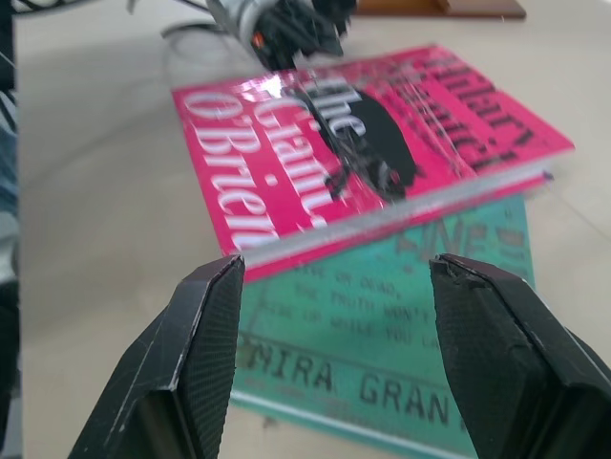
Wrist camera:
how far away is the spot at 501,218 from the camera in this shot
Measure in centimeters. 24.7 centimetres
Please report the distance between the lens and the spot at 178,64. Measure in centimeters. 41.2 centimetres
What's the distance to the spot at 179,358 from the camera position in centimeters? 6.1 centimetres
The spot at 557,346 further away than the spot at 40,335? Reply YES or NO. NO
